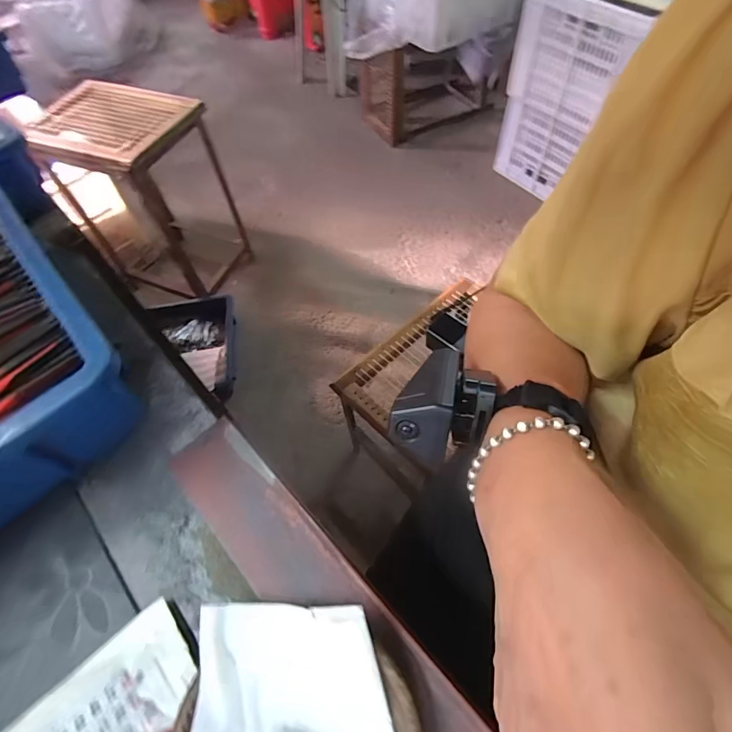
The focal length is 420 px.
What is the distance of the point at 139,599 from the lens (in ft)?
0.800

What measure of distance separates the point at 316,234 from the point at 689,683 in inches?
54.46

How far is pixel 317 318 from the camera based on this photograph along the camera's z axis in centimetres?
116.4

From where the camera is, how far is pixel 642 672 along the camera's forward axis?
0.370 ft

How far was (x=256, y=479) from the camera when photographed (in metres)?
0.276

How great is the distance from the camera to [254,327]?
1154 mm

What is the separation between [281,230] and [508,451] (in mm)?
1333

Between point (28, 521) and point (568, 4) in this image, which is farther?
point (568, 4)

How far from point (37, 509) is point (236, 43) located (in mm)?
2723

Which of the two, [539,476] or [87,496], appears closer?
[539,476]

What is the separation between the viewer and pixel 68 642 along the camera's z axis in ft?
0.779

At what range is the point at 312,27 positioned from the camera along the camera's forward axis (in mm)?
2017

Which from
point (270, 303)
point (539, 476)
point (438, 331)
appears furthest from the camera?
point (270, 303)

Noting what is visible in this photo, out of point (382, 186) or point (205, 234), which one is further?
point (382, 186)

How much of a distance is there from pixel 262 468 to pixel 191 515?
2.05 inches

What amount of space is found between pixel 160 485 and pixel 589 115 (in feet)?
4.083

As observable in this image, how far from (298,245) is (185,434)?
114.2 centimetres

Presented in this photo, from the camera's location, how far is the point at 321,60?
194.7 cm

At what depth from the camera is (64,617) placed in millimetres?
245

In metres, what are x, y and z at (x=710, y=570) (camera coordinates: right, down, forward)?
(0.159, 0.094, 0.195)

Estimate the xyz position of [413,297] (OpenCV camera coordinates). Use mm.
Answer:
(133, -190, 1185)

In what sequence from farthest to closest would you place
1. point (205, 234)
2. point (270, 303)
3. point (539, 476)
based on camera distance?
point (205, 234)
point (270, 303)
point (539, 476)

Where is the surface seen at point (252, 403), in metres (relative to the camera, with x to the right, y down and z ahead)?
(-0.276, 0.093, 1.036)
